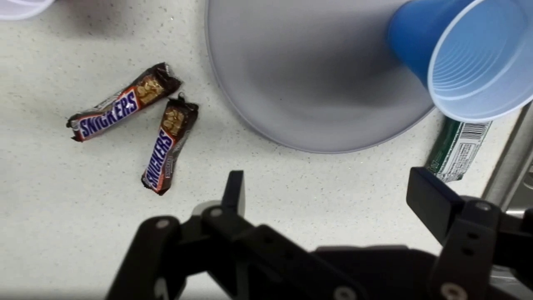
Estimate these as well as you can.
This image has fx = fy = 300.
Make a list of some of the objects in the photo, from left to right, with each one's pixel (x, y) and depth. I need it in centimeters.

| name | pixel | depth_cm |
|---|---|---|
| snickers candy bar | [158, 82] | 30.7 |
| snickers candy bar | [179, 116] | 32.8 |
| gray plate | [322, 76] | 32.7 |
| blue plastic cup | [474, 58] | 25.9 |
| metal sink | [510, 186] | 40.9 |

